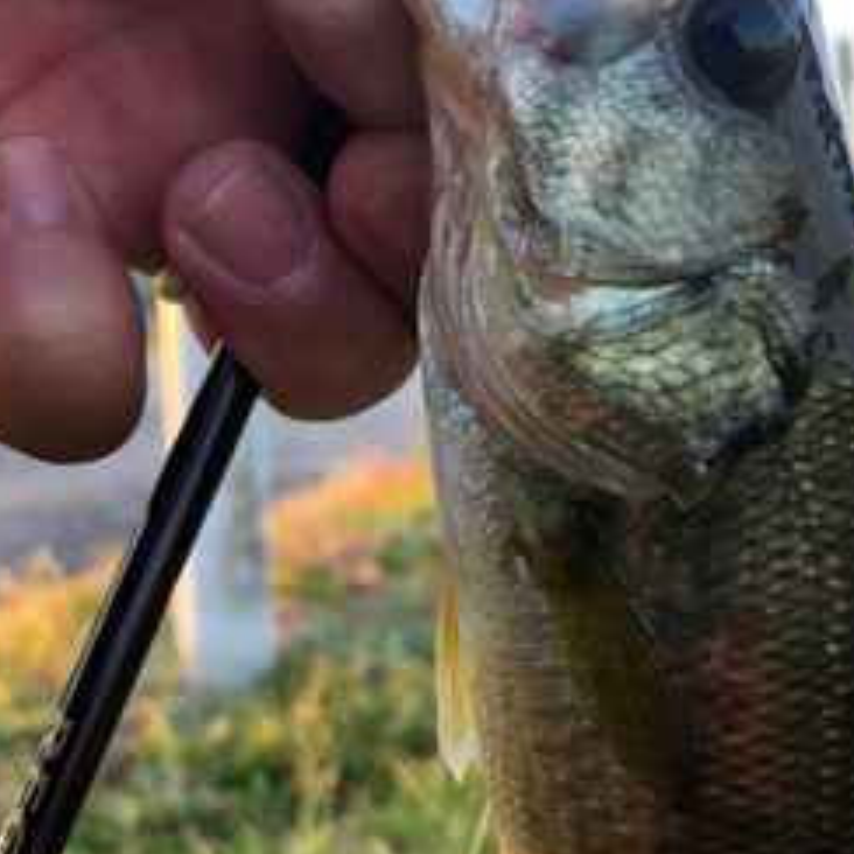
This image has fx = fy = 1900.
From the look of it, the white post at column 225, row 537 is 9.0 ft from the camera.
